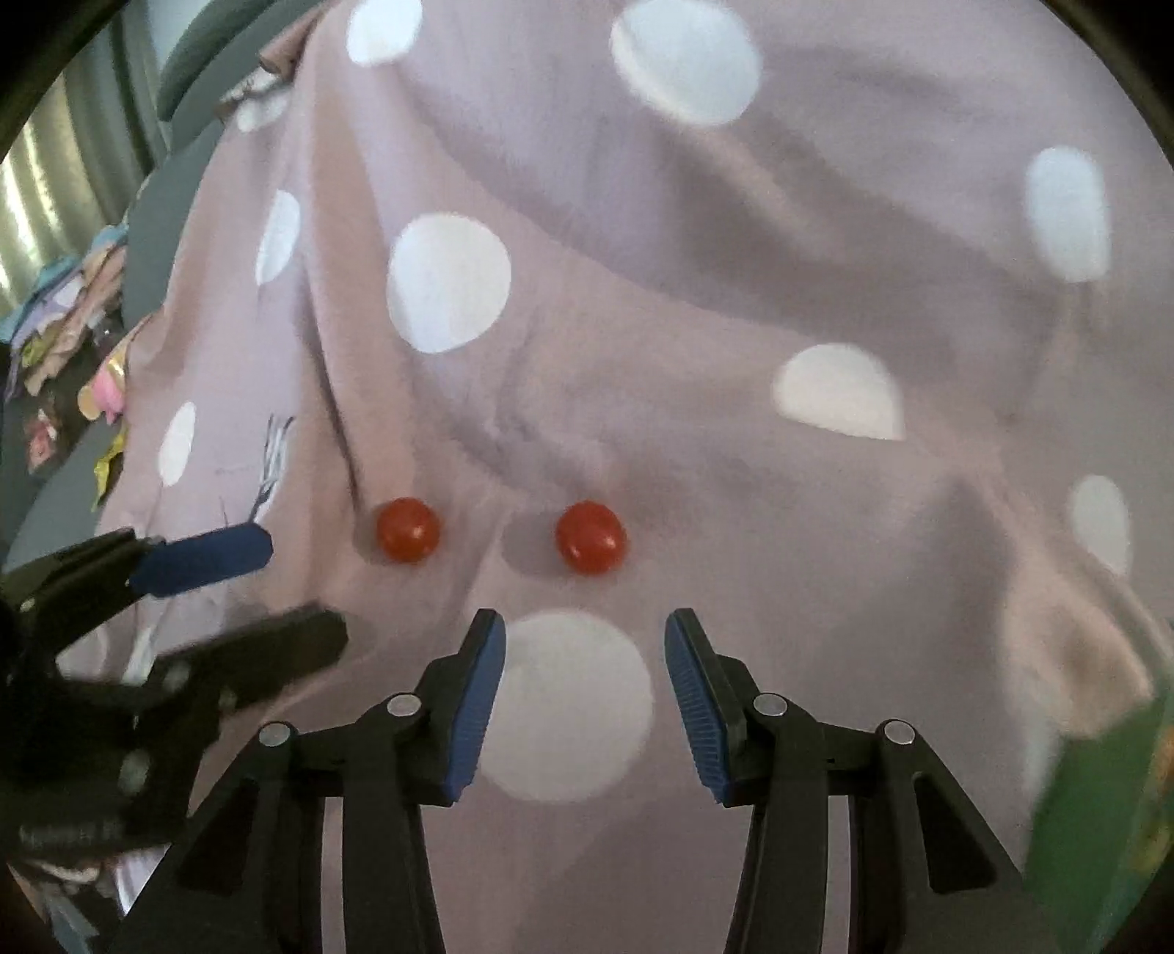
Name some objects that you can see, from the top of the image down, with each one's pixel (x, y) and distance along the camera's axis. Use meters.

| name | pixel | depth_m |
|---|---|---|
| red cherry tomato | [409, 530] | 0.177 |
| red cherry tomato | [591, 539] | 0.162 |

